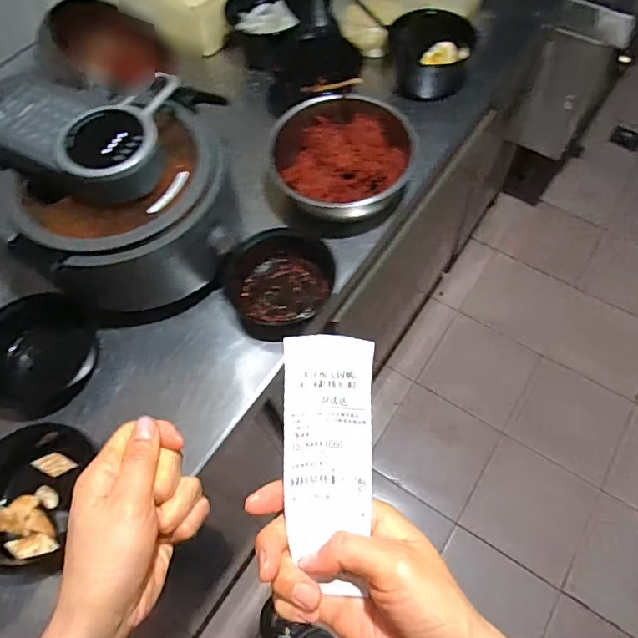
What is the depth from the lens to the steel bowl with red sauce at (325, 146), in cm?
83.7
